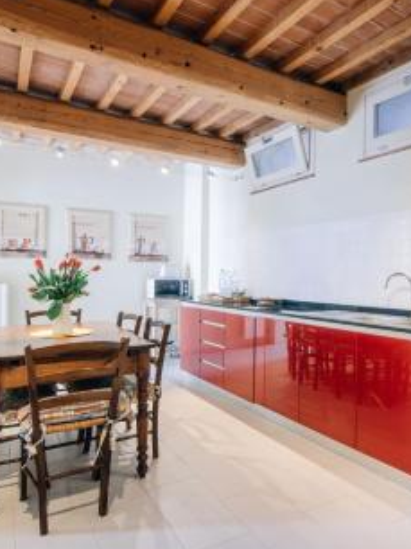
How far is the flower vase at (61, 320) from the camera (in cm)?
269.9
